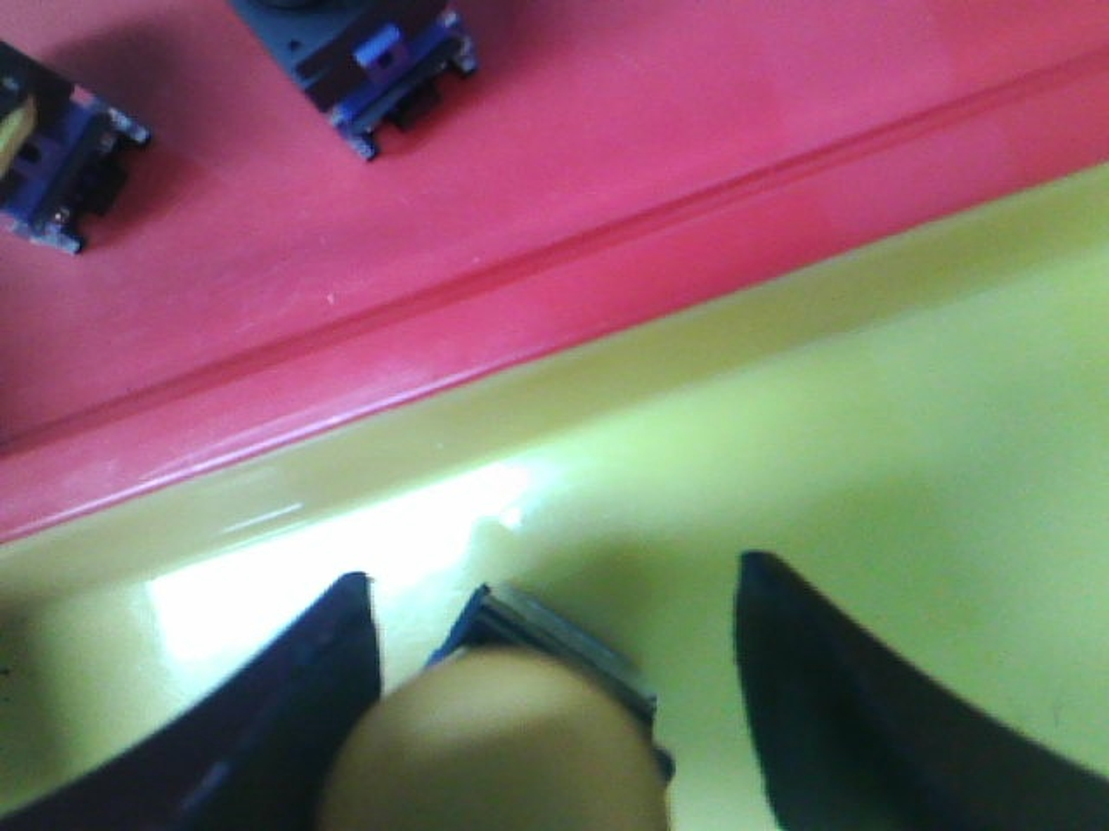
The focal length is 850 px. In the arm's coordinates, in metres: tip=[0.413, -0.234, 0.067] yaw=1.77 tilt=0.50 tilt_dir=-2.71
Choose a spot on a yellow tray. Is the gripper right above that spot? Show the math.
Yellow tray: pixel (884, 416)
Spot straight below the gripper: (565, 627)
Gap right in the picture ~ 0.058 m
Gap up in the picture ~ 0.032 m
Picture right, in the arm's axes = (cos(yaw), sin(yaw)) = (cos(1.77), sin(1.77)) = (-0.198, 0.980)
Picture up, in the arm's axes = (-sin(yaw), cos(yaw)) = (-0.980, -0.198)
Move = gap right * picture right + gap up * picture up = 0.058 * (-0.198, 0.980) + 0.032 * (-0.980, -0.198) = (-0.043, 0.051) m
Goal = tip + move = (0.413, -0.234) + (-0.043, 0.051) = (0.370, -0.183) m
Distance to move = sqrt((-0.043)**2 + 0.051**2) = 0.067 m
Lined up (within 0.02 m)? 0.067 >= 0.02, so no
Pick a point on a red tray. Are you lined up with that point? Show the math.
Red tray: pixel (642, 160)
Spot straight below the gripper: (565, 627)
Gap right in the picture ~ 0.013 m
Gap up in the picture ~ 0.087 m
Picture right, in the arm's axes = (cos(yaw), sin(yaw)) = (cos(1.77), sin(1.77)) = (-0.198, 0.980)
Picture up, in the arm's axes = (-sin(yaw), cos(yaw)) = (-0.980, -0.198)
Move = gap right * picture right + gap up * picture up = 0.013 * (-0.198, 0.980) + 0.087 * (-0.980, -0.198) = (-0.088, -0.004) m
Goal = tip + move = (0.413, -0.234) + (-0.088, -0.004) = (0.325, -0.238) m
Distance to move = sqrt((-0.088)**2 + (-0.004)**2) = 0.088 m
Lined up (within 0.02 m)? 0.088 >= 0.02, so no
